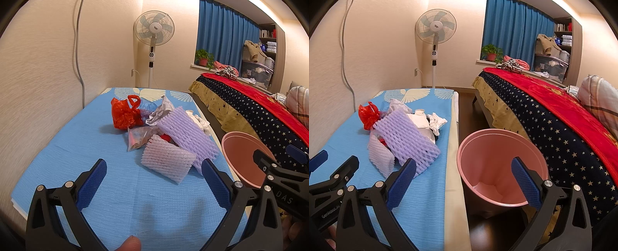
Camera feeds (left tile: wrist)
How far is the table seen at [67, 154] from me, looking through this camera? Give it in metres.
0.216 metres

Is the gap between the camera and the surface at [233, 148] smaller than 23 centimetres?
nope

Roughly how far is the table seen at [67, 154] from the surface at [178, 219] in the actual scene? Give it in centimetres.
26.0 centimetres

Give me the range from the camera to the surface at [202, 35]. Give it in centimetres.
163.1 centimetres

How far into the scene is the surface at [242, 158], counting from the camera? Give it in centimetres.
37.8 centimetres

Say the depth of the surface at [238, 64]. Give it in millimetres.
1814 millimetres

